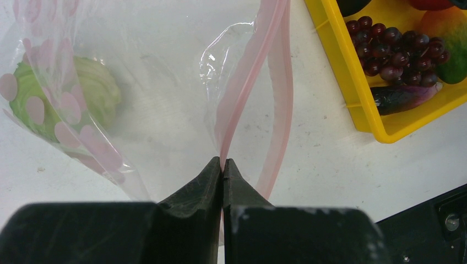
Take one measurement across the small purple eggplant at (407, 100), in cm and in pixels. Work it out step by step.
True span ≈ 3.7 cm
Opposite edges: (406, 85), (408, 110)
Apparent span = sqrt((408 - 406)^2 + (110 - 85)^2) = 25 px
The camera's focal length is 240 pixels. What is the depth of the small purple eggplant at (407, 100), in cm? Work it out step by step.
Distance from the camera = focal length * true span / apparent span = 240 * 3.7 / 25 = 35.5 cm
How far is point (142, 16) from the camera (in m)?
0.312
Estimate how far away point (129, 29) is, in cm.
31.0
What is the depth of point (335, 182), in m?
0.375
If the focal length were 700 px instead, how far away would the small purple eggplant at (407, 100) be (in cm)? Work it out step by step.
Distance from the camera = focal length * true span / apparent span = 700 * 3.7 / 25 = 103.6 cm
